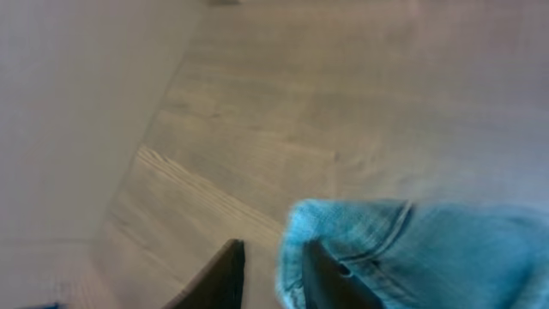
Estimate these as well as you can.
In the pointing direction, the distance still to close between the jaws and the denim garment at pixel (403, 249) is 6 inches.
I need to move sideways to line up with the denim garment at pixel (403, 249), and the move is 5 inches right.
